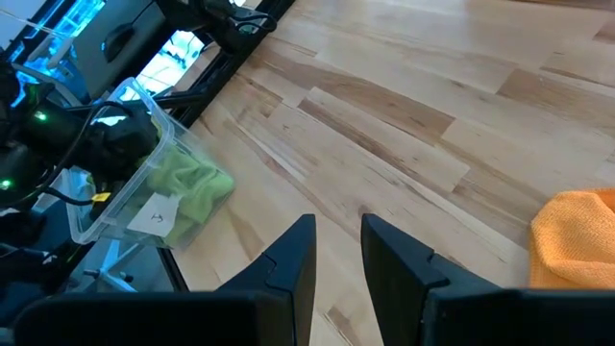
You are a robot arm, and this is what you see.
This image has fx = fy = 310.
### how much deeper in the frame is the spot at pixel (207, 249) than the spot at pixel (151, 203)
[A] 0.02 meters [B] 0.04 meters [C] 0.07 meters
C

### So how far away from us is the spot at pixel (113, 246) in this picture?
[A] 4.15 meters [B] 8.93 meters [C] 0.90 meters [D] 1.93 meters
D

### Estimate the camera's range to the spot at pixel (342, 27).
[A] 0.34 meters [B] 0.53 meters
B

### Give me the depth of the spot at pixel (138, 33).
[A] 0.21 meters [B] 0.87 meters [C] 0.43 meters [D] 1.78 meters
B

